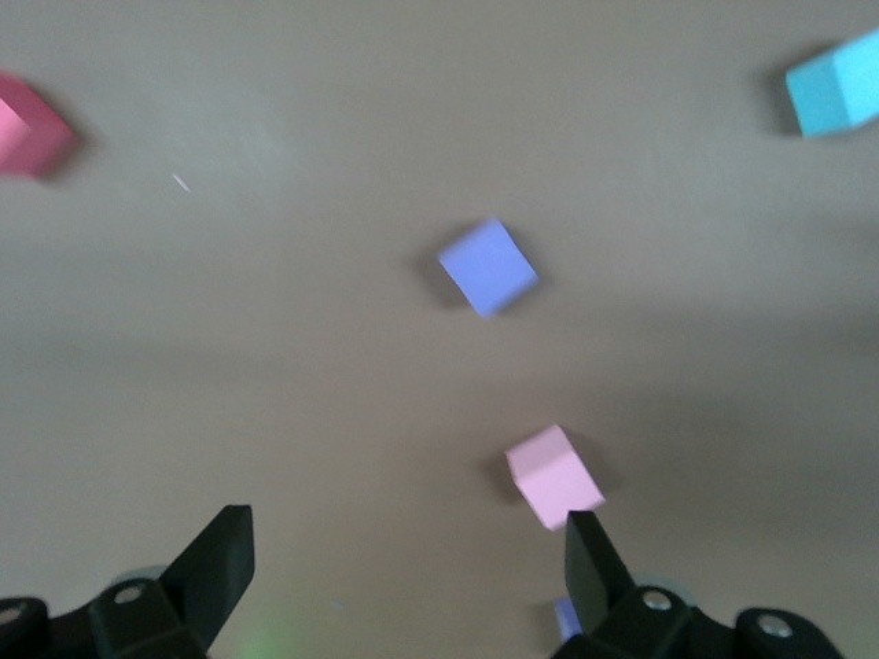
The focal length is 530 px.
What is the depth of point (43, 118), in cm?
44.1
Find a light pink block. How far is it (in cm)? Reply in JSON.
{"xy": [554, 481], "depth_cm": 49.1}
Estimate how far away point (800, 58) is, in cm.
47.5
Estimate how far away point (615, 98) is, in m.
0.479
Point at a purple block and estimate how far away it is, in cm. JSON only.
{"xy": [486, 264], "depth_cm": 45.0}
